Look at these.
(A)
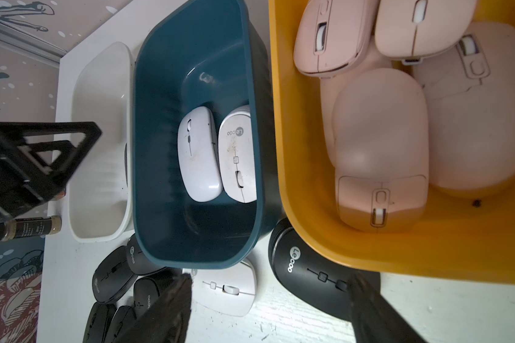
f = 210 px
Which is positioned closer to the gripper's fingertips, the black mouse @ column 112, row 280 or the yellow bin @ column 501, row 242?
the yellow bin

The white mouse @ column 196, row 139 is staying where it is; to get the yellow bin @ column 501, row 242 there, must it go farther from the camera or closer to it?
farther

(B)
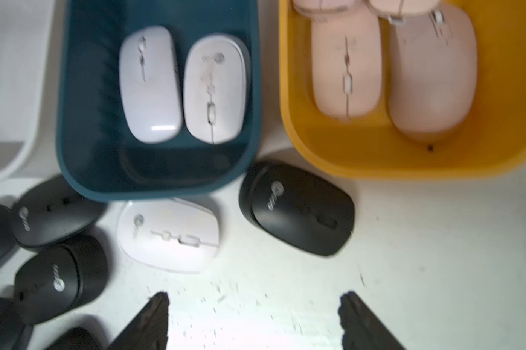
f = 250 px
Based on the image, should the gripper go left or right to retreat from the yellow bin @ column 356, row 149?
left

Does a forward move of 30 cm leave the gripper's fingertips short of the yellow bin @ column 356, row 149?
nope

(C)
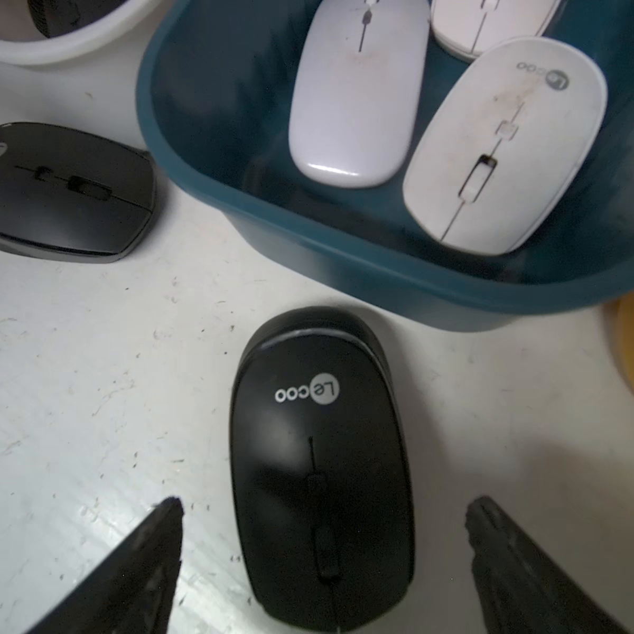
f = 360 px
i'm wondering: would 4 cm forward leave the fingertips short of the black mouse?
nope

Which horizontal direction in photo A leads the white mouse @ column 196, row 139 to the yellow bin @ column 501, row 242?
right

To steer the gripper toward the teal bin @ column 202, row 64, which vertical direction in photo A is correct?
up

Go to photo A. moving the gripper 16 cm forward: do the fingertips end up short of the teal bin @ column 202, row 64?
yep

